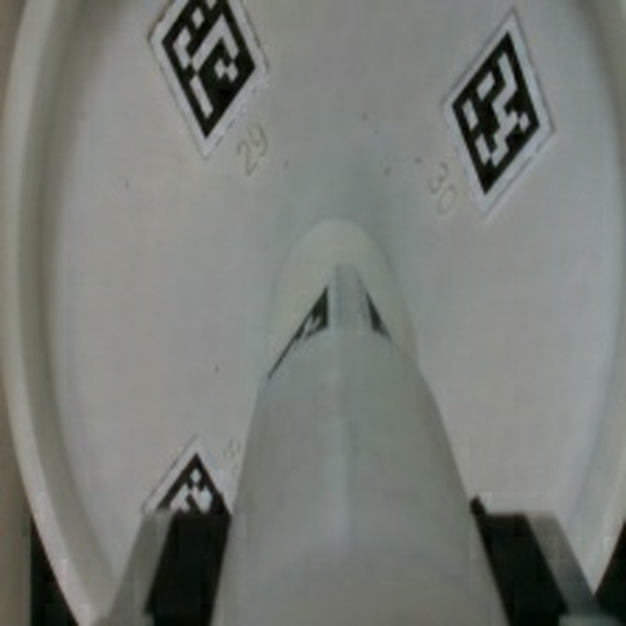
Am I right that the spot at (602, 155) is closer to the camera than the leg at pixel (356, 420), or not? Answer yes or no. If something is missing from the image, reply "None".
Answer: no
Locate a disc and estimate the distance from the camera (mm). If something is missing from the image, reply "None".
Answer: (113, 308), 146 mm
